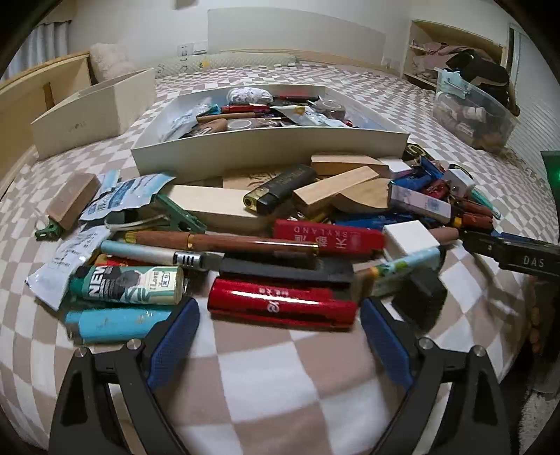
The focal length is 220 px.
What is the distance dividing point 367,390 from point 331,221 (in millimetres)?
120

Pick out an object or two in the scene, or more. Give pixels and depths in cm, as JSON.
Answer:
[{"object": "checked bed cover", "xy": [280, 367], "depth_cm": 9.3}, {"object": "container", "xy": [265, 147], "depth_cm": 18.7}, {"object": "black flat bar", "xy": [287, 271], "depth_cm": 12.2}, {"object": "red lighter", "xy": [280, 302], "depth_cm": 10.5}, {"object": "brown wooden pen", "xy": [224, 241], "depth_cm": 12.7}]

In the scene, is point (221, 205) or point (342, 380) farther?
point (221, 205)

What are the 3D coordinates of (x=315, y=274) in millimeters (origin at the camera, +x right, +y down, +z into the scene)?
(22, 20, 122)

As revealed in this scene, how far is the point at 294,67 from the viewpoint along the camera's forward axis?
83.8cm

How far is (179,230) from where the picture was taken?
0.470 ft

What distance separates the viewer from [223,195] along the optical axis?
0.16 meters

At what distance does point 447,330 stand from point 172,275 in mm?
172

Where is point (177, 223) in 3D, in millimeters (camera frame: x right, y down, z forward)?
(-72, -12, 142)

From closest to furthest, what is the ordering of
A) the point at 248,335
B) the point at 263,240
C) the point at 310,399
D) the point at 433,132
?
the point at 310,399 → the point at 248,335 → the point at 263,240 → the point at 433,132

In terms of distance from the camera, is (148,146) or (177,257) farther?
(148,146)

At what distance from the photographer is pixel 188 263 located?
11.3cm

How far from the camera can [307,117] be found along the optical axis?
0.692 feet

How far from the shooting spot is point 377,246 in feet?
0.46

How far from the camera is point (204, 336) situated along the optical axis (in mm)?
102

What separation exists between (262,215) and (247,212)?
1.1cm

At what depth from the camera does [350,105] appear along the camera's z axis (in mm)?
314
